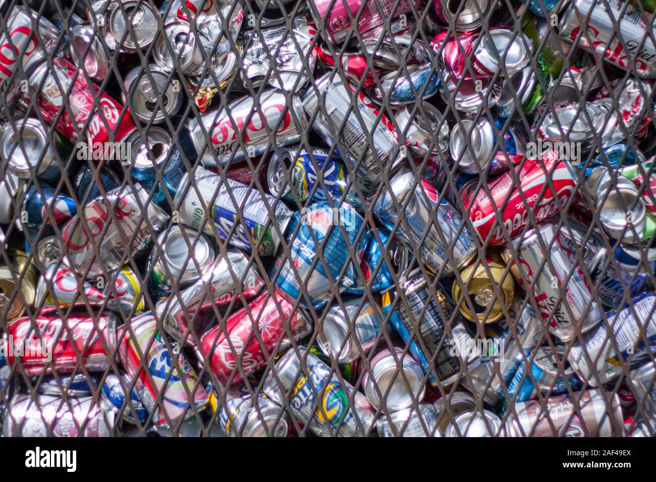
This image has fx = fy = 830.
Prompt: Tell me the distance between the blue can at 330,252 and the pink can at 247,342.
[a] 0.046 m [b] 0.123 m [c] 0.028 m [d] 0.075 m
Response: b

Prompt: Could you estimate how far the blue can at 330,252 is from the camera?
[a] 3.290 m [b] 1.322 m [c] 0.839 m [d] 2.086 m
Response: c

Prompt: What depth would a depth sensor at the camera report for the crushed aluminum can at 225,212?
[a] 5.768 m [b] 3.040 m [c] 1.602 m [d] 0.844 m
Response: d

Prompt: If I drew a straight line from the gold can at 485,290 to the crushed aluminum can at 225,212, how long would it be?
[a] 0.157 m [b] 0.276 m
Response: b

Prompt: how far away is the red coca-cola can at 514,197 from the silver aluminum can at 554,282
[a] 0.093 m [b] 0.135 m
Response: a

Prompt: Say the depth of the silver aluminum can at 554,282.
[a] 1.663 m [b] 0.417 m [c] 0.209 m [d] 0.833 m
Response: d

Prompt: From where this photo was taken, how far away is the red coca-cola can at 514,197?
[a] 1.688 m [b] 0.838 m
Response: b

